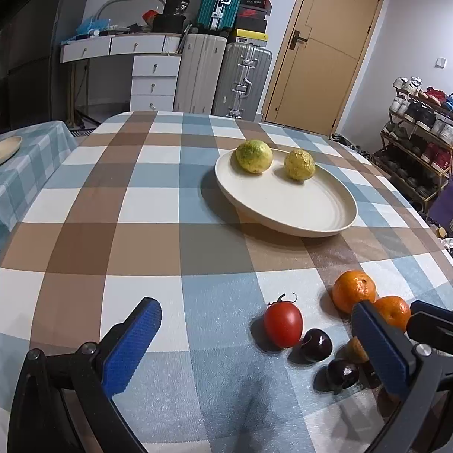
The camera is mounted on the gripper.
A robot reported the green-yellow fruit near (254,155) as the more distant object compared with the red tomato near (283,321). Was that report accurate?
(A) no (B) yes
(B) yes
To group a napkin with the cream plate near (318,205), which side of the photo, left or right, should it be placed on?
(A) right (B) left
(A) right
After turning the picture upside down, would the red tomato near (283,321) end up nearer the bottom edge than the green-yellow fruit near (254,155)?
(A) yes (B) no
(B) no
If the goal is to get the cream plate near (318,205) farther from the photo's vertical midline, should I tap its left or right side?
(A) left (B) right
(A) left
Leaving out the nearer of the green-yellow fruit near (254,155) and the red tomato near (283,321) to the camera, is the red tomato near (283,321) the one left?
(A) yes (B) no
(B) no
